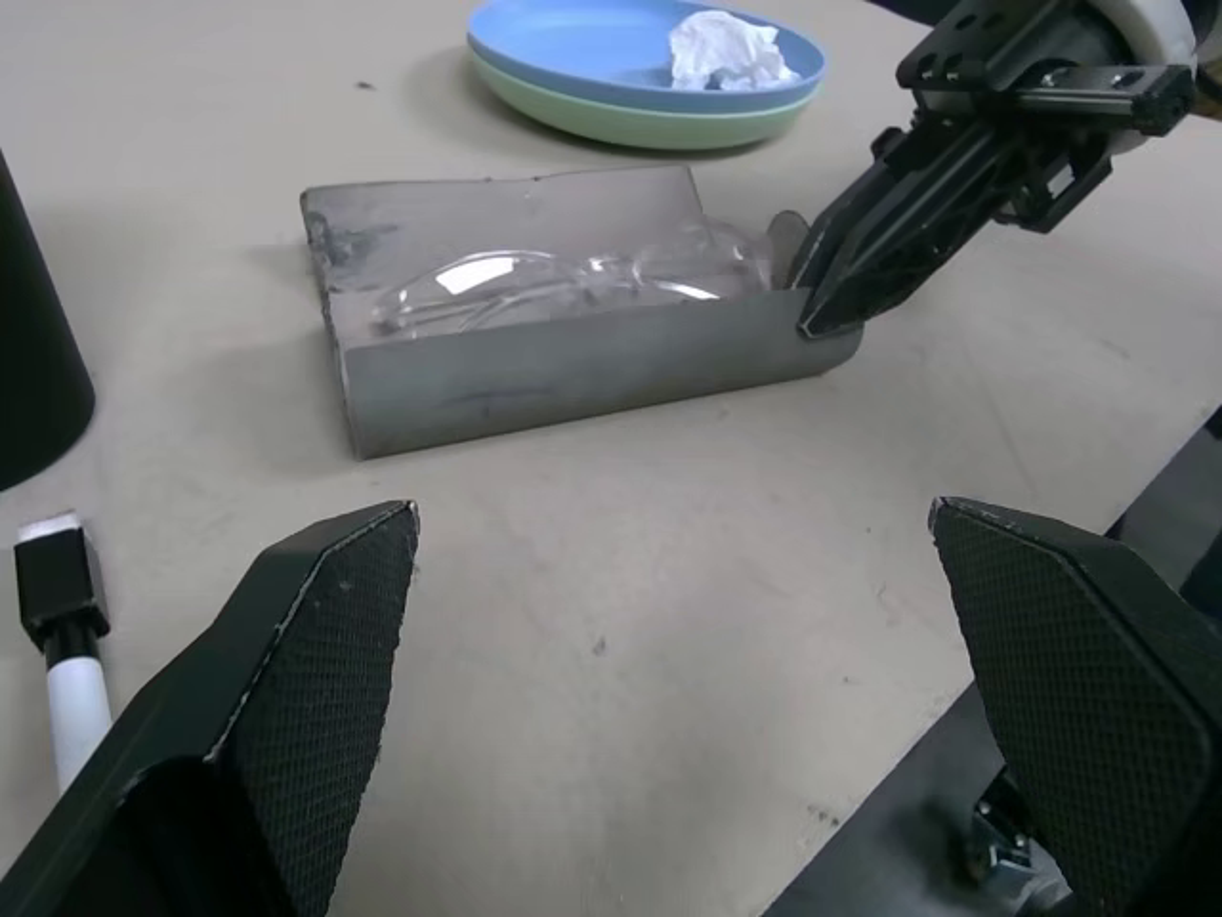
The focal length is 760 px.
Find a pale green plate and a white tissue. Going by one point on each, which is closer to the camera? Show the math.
Pale green plate: pixel (646, 128), depth: about 34.2 cm
White tissue: pixel (718, 52), depth: about 37.8 cm
Compare the depths: 34.2 < 37.8
Closer to the camera: pale green plate
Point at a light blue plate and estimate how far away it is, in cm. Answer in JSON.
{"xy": [583, 48], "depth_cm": 42.7}
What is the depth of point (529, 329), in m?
0.19
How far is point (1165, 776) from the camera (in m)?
0.06
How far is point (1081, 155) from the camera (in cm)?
20.9
